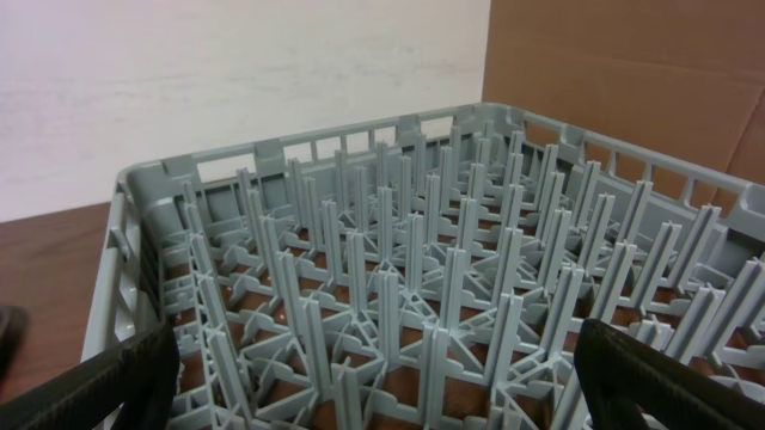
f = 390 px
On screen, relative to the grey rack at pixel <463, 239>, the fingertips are lower.
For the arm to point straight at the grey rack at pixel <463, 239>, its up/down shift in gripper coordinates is 9.7 cm down.
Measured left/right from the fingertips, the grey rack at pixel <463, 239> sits 7.5 cm to the right.
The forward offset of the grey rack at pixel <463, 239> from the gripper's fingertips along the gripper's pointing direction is 24.1 cm.
